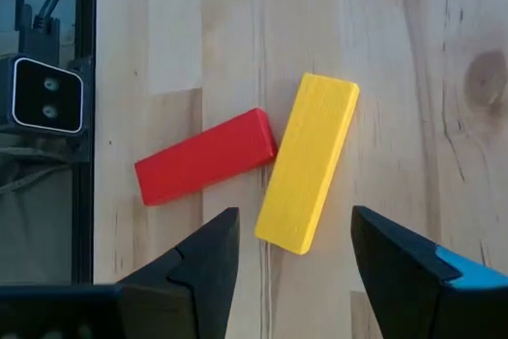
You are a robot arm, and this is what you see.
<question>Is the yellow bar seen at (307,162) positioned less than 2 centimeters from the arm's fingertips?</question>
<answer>no</answer>
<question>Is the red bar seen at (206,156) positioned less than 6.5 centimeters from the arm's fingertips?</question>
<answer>no</answer>
